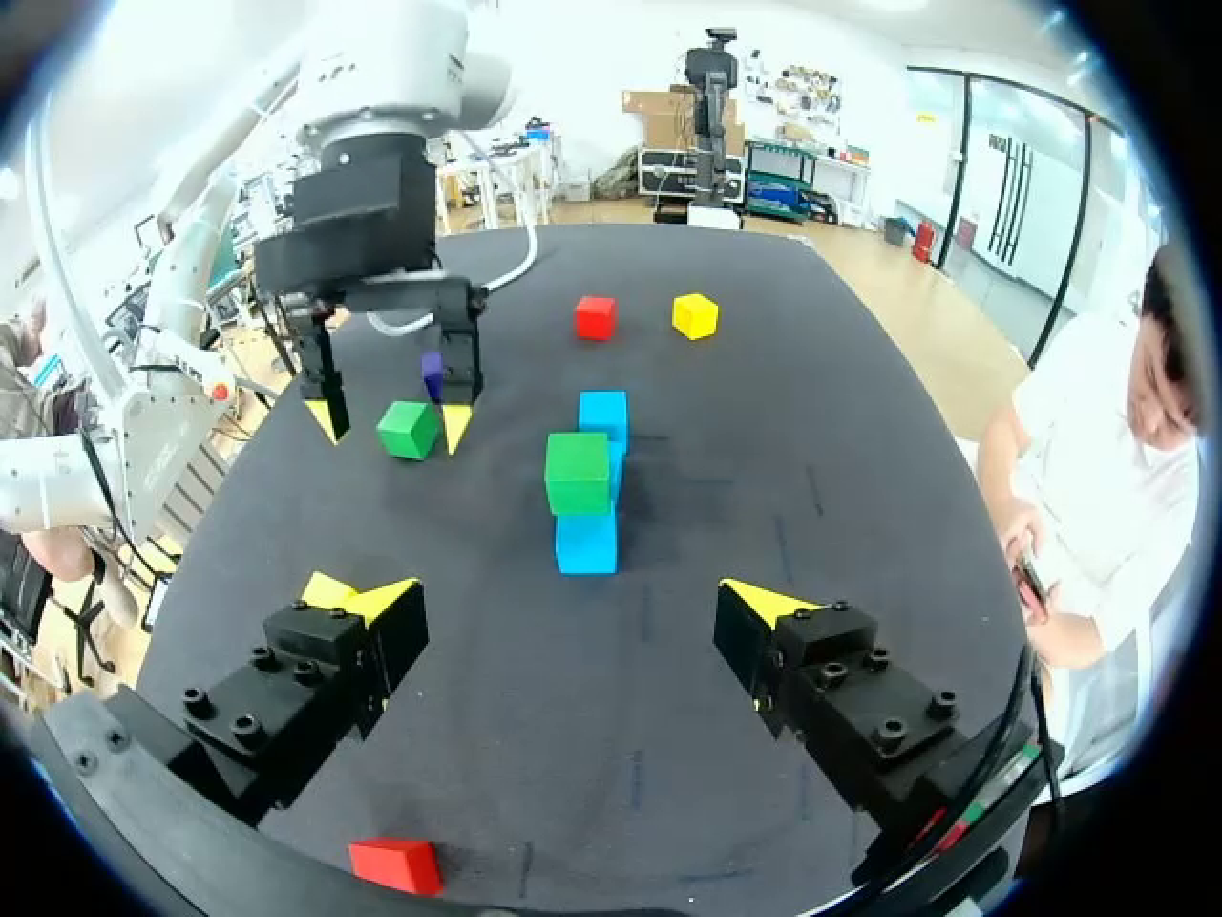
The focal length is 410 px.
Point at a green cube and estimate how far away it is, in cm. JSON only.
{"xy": [579, 457], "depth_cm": 19.0}
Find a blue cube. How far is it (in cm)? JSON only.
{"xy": [604, 409], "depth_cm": 25.5}
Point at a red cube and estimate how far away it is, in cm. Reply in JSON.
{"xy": [596, 310], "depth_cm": 34.4}
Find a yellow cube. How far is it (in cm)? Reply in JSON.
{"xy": [694, 316], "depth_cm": 34.1}
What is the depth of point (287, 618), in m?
0.060
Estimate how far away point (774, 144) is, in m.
2.872
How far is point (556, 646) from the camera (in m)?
0.183
